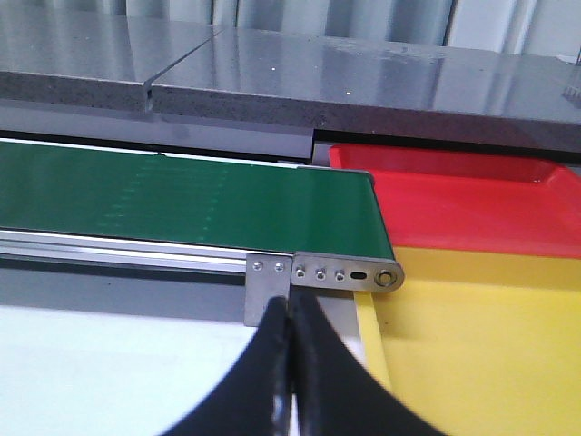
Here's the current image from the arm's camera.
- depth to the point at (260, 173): 17.2 in.
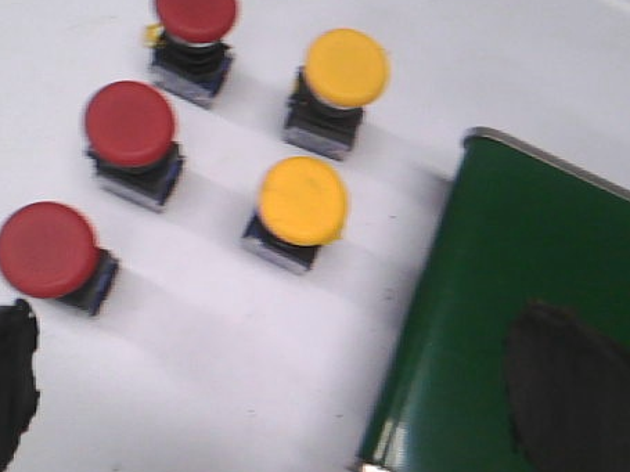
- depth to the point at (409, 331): 11.4 in.
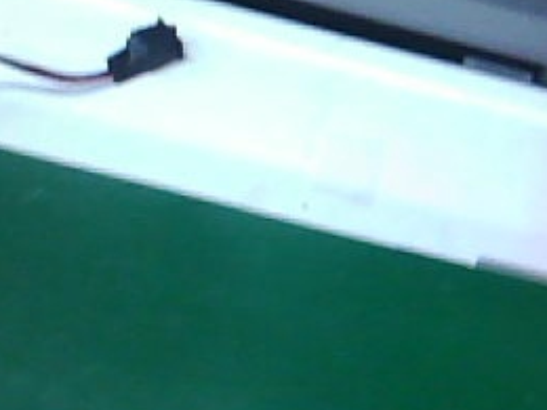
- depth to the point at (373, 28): 22.3 in.
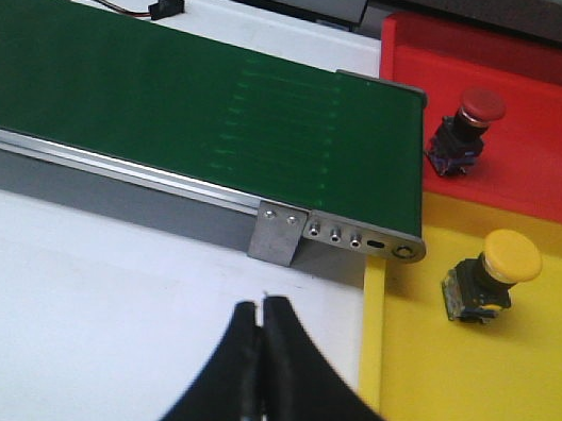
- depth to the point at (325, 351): 14.4 in.
